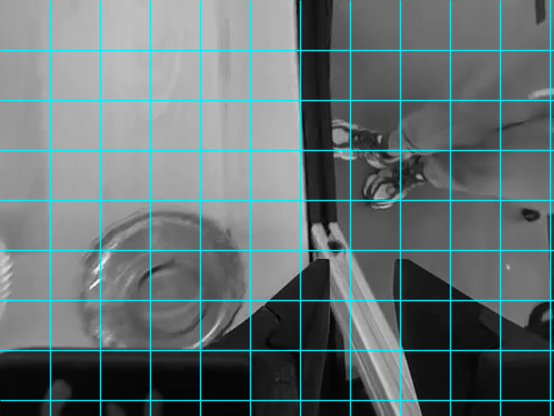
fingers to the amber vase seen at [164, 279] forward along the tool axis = 22 mm.
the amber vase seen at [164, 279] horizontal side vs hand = Left.
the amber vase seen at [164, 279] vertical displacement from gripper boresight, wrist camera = Down by 14 mm.
